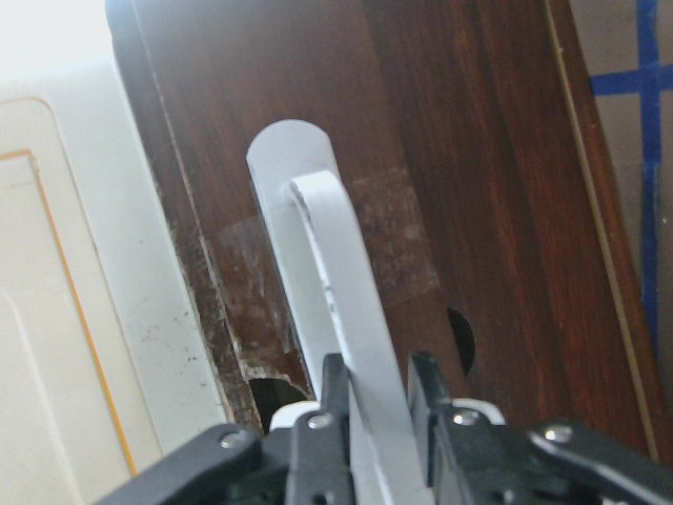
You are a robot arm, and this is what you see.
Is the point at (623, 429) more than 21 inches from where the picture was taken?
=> No
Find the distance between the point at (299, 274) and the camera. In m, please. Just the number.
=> 0.169
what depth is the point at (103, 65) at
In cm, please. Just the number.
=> 19.1
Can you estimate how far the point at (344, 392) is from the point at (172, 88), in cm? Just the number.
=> 13.3
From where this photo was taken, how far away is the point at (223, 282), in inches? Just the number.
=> 7.6
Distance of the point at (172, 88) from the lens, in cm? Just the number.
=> 18.8
